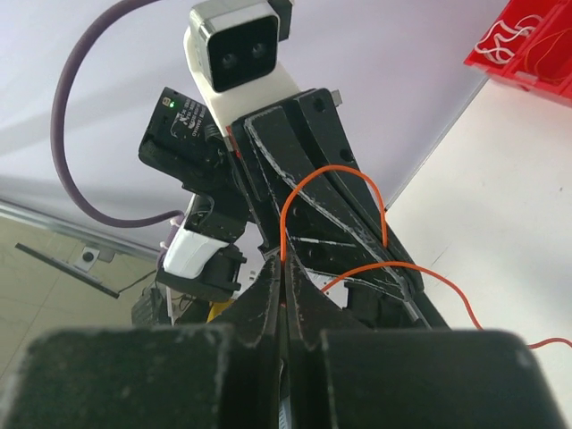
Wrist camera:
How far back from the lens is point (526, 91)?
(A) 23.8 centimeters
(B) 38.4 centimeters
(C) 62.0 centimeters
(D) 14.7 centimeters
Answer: C
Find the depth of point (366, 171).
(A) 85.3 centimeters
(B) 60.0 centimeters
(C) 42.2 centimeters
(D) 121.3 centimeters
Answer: A
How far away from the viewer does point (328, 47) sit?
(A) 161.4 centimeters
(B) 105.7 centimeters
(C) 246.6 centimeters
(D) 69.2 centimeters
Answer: D
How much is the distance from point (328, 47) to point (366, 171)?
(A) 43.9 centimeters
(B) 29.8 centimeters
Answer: B
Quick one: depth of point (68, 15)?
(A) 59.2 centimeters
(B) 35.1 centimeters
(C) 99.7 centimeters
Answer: A
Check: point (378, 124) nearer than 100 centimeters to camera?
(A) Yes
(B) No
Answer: A
